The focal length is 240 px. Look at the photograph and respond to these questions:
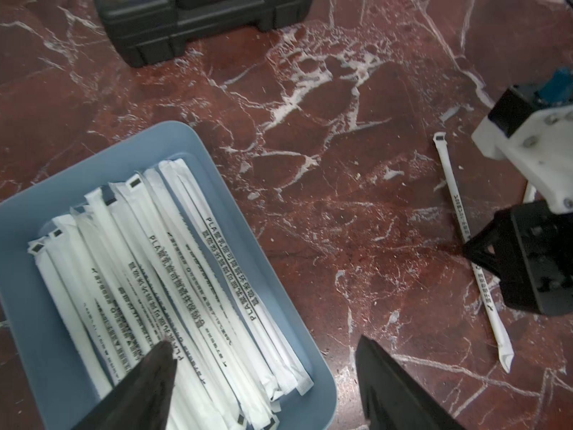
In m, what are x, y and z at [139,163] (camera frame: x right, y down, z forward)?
(-0.146, -0.048, 0.226)

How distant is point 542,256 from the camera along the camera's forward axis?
18.0cm

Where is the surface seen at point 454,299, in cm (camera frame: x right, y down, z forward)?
(16.6, 7.9, 25.8)

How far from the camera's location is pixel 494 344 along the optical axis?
0.834ft

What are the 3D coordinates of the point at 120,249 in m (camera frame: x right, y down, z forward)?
(-0.152, 0.029, 0.207)

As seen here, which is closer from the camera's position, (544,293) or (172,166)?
(544,293)

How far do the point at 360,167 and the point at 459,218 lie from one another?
0.117 m

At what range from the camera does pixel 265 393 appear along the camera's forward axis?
204mm

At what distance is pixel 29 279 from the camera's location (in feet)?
0.606

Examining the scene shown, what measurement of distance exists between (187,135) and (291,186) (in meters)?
0.115

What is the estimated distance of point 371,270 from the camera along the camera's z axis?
9.93 inches

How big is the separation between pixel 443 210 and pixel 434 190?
2.3 centimetres

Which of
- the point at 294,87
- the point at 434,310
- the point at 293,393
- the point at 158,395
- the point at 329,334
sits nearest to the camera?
the point at 158,395

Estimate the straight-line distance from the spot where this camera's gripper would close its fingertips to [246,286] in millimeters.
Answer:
130

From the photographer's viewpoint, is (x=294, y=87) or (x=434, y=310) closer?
(x=434, y=310)

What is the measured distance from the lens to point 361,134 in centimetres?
28.7

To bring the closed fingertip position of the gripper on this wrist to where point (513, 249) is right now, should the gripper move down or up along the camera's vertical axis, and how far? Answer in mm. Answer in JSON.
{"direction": "up", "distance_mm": 27}

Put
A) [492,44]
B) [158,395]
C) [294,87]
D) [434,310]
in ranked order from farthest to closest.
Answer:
[492,44]
[294,87]
[434,310]
[158,395]

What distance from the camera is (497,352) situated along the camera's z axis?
253mm

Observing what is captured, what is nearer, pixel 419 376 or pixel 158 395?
pixel 158 395

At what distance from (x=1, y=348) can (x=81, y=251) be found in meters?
0.100

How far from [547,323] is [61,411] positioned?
437 mm

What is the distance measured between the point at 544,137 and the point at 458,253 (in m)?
0.125

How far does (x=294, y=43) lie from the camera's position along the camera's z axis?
30.4 centimetres

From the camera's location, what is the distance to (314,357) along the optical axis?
0.207 m

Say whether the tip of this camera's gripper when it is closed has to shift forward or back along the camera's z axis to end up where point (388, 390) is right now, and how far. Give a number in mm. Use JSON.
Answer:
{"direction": "back", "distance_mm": 21}

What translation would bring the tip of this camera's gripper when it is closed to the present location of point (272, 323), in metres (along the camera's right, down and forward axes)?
(-0.005, 0.044, 0.128)
